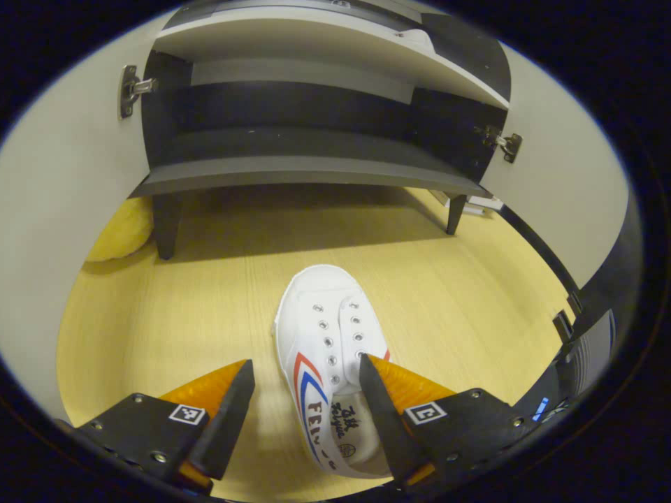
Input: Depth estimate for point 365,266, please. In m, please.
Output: 0.275 meters.
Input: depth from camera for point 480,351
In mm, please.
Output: 206 millimeters.
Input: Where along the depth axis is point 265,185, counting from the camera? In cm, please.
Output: 37.8 centimeters.
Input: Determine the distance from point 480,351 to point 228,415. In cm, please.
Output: 27.3 centimeters.
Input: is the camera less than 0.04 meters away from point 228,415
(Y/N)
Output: N.
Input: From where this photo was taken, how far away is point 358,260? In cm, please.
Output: 28.1 centimeters.
